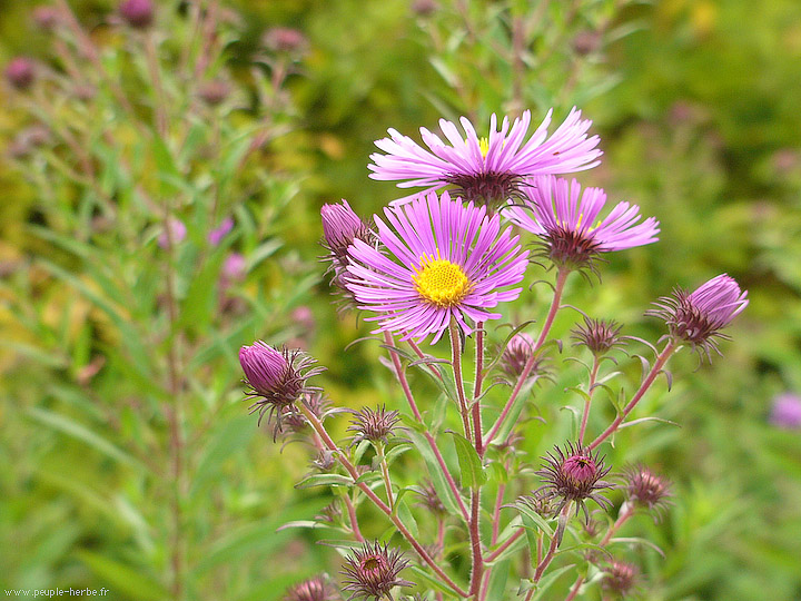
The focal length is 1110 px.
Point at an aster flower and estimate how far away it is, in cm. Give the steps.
Location: (486, 157)
Opposite edges: (368, 166), (595, 146)
Size in the image = √((595 - 368)² + (166 - 146)²) = 228 px
Real size ≈ 4.4 cm
Depth = focal length × real size / size in the image = 1110 × 4.4 / 228 = 21.4 cm
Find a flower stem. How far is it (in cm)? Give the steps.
Location: (376, 499)
Opposite edges: (298, 403), (458, 594)
Size in the image = √((458 - 298)² + (594 - 403)²) = 249 px
Real size ≈ 4.8 cm
Depth = focal length × real size / size in the image = 1110 × 4.8 / 249 = 21.4 cm
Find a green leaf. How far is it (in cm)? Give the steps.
Location: (82, 435)
Opposite edges: (29, 409), (144, 466)
Size in the image = √((144 - 29)² + (466 - 409)²) = 128 px
Real size ≈ 4.7 cm
Depth = focal length × real size / size in the image = 1110 × 4.7 / 128 = 40.8 cm
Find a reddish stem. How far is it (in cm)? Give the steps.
Location: (638, 394)
Opposite edges: (591, 450), (673, 345)
Size in the image = √((673 - 591)² + (450 - 345)²) = 133 px
Real size ≈ 2.7 cm
Depth = focal length × real size / size in the image = 1110 × 2.7 / 133 = 22.5 cm
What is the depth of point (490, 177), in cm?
21.7
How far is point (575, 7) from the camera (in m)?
0.41
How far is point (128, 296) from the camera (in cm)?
39.9
